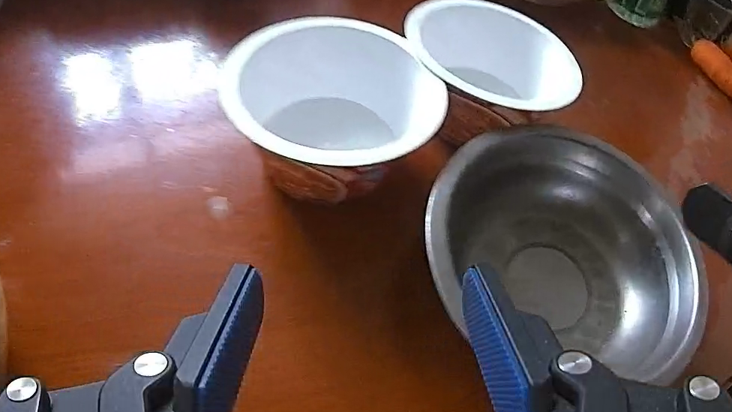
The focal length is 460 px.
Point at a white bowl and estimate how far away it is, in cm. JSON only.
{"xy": [331, 92], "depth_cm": 27.3}
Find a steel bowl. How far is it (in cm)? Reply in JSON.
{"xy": [589, 248], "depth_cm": 23.1}
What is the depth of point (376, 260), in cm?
21.8
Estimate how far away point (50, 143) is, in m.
0.24
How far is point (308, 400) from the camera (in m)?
0.17
